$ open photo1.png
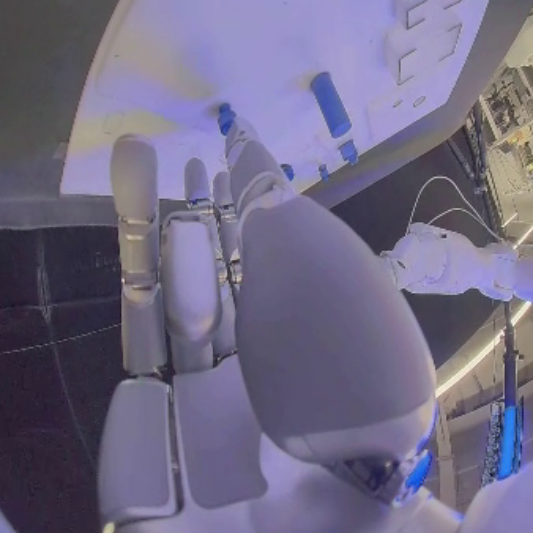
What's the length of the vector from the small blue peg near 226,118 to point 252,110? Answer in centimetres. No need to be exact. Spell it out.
four centimetres
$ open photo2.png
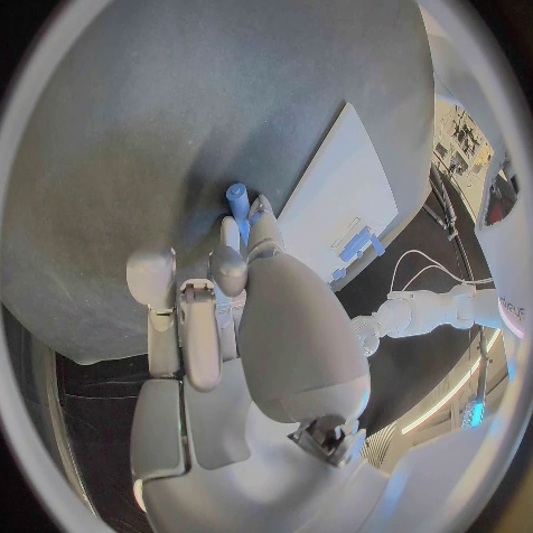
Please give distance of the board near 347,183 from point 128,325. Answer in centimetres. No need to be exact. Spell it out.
thirty-three centimetres
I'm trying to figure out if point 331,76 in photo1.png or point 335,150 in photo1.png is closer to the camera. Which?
point 331,76 in photo1.png
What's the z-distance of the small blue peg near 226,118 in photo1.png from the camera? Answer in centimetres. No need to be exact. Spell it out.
twelve centimetres
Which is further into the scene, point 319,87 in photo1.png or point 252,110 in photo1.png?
point 252,110 in photo1.png
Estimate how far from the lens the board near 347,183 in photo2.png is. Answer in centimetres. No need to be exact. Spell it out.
fourteen centimetres
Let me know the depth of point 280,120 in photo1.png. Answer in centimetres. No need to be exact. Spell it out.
eighteen centimetres
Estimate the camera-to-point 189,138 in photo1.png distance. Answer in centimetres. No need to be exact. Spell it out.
sixteen centimetres
